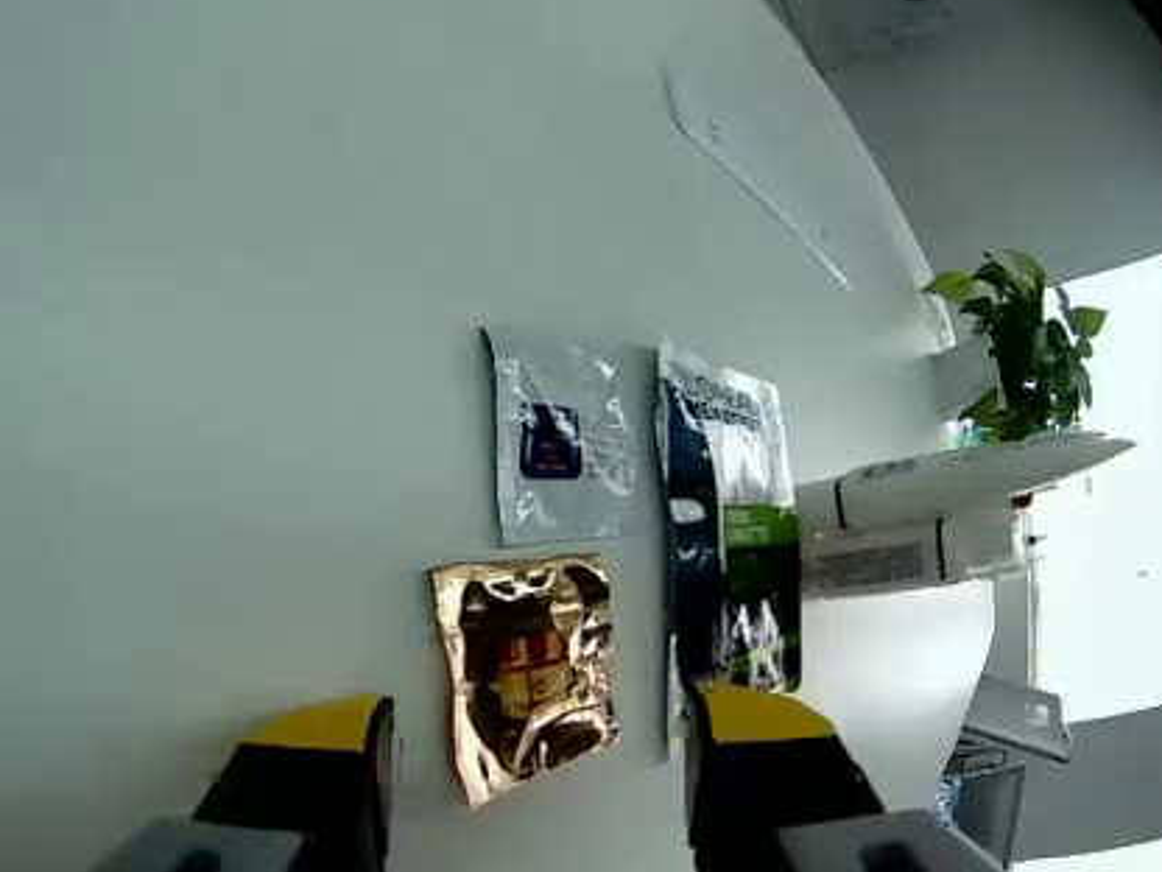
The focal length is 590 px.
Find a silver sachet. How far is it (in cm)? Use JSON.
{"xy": [560, 434], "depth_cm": 18.0}
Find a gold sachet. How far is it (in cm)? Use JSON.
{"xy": [529, 672], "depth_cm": 15.0}
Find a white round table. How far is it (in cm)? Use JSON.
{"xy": [60, 311], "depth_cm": 8.9}
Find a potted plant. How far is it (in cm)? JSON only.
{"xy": [1006, 300], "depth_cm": 77.2}
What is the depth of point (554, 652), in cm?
15.7
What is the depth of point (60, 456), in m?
0.086
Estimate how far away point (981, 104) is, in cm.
181.9
